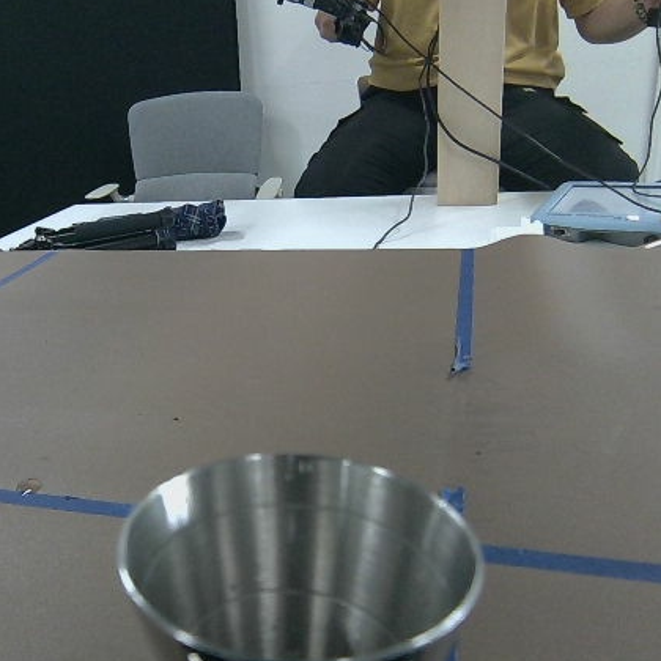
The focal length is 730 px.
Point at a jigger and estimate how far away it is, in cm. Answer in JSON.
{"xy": [302, 587], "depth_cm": 21.9}
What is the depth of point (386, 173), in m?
1.40
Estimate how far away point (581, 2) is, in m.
1.43
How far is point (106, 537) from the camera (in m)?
0.31
